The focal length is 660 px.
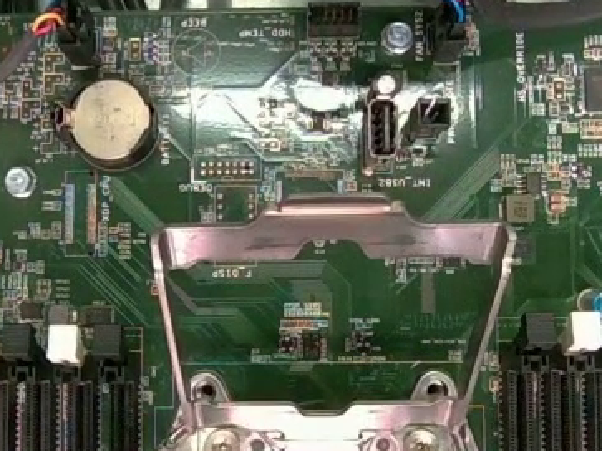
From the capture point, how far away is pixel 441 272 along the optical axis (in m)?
0.162

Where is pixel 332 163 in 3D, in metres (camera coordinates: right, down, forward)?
(0.008, -0.015, 0.166)

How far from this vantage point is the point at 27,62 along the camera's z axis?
168 millimetres

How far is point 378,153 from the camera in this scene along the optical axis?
155 mm

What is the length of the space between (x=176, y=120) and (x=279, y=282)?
4.8 cm

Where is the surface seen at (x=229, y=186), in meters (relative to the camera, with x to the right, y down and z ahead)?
(-0.018, -0.009, 0.164)

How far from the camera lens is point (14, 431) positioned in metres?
0.150

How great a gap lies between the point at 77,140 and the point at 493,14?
101 mm

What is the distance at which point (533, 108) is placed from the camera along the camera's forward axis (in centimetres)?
16.9

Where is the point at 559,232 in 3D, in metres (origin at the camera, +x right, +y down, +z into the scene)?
(0.063, 0.002, 0.164)

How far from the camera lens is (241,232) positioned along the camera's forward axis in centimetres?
15.4

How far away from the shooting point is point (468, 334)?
0.524 ft

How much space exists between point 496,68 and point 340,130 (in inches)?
1.65

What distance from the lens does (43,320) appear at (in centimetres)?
15.8

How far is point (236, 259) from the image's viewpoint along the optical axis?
0.162m

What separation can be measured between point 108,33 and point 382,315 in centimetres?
9.8

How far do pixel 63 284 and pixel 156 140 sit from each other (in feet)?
0.139

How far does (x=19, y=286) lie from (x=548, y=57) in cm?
14.3
